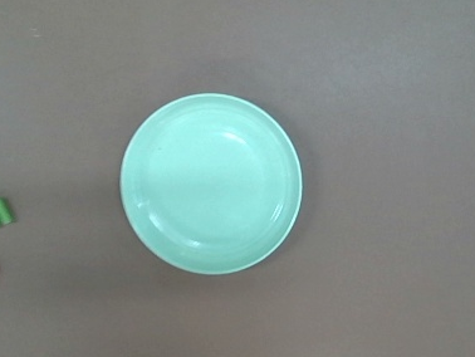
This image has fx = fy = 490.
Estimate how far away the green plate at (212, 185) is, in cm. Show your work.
True size: about 19.9 cm
Edges: (211, 93), (211, 273)
Size in pixels = 273 - 93 = 180 px
Depth = focal length * true size / size in pixels = 490 * 19.9 / 180 = 54.2 cm
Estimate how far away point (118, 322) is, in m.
0.599
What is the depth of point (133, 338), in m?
0.604
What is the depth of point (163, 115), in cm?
52.4
